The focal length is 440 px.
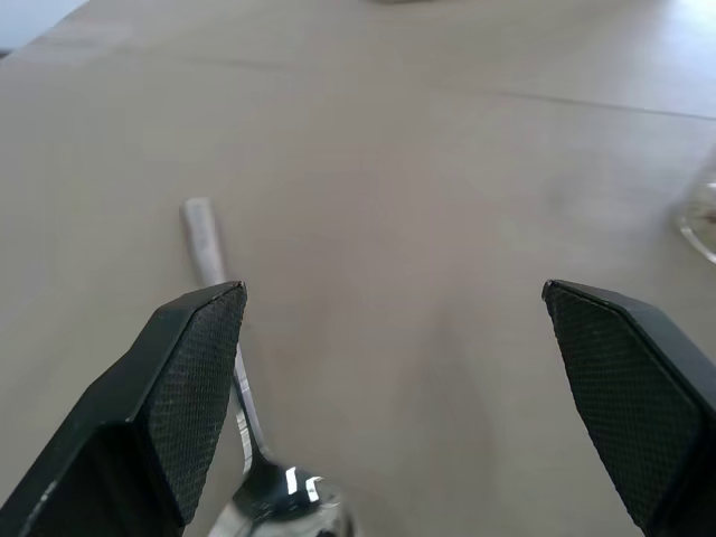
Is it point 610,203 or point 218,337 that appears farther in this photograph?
point 610,203

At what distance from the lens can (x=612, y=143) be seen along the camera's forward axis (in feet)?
0.673

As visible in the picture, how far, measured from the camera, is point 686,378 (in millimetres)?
60

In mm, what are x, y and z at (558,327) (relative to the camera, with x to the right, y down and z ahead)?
(43, 13, 97)

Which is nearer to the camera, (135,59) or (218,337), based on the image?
(218,337)

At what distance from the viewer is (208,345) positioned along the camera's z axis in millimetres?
78

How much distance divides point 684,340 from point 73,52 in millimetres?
394

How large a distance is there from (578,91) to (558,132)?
42mm

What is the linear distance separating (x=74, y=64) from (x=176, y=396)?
1.091ft

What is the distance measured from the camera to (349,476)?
0.376 ft

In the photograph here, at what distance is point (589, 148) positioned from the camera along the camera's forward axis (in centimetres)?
20.3

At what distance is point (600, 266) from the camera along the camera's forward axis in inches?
6.21

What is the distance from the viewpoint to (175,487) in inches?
2.51

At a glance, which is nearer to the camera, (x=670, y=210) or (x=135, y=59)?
(x=670, y=210)

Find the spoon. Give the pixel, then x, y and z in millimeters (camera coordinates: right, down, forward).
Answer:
(242, 425), at (-33, 44, 124)

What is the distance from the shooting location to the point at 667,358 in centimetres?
6.4

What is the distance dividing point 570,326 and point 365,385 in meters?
0.061

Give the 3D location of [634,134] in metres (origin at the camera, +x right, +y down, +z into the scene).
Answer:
(0.128, -0.064, 0.208)
